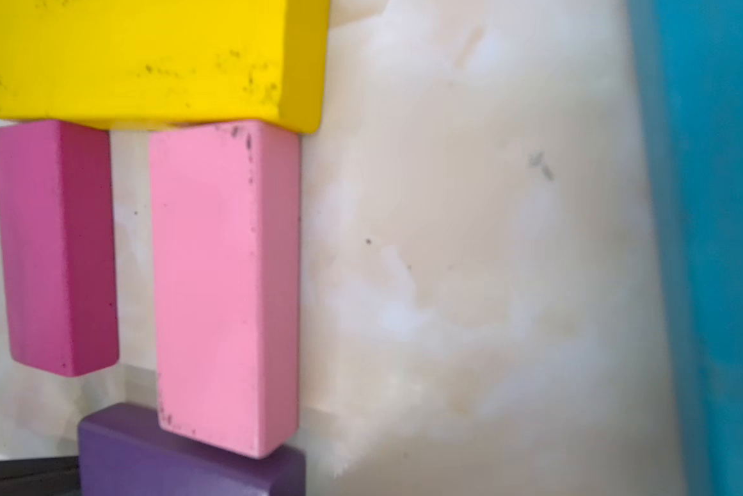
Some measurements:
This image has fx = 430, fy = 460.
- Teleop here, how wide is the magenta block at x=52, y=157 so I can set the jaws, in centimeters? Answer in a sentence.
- The magenta block at x=52, y=157 has a width of 3.0 cm.
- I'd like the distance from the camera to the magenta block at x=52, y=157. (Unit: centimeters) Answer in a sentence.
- The distance between the lens and the magenta block at x=52, y=157 is 10.5 cm.
